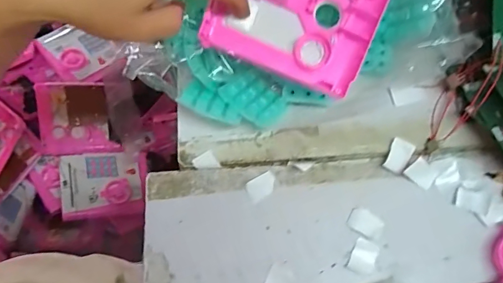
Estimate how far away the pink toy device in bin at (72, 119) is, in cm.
74.6
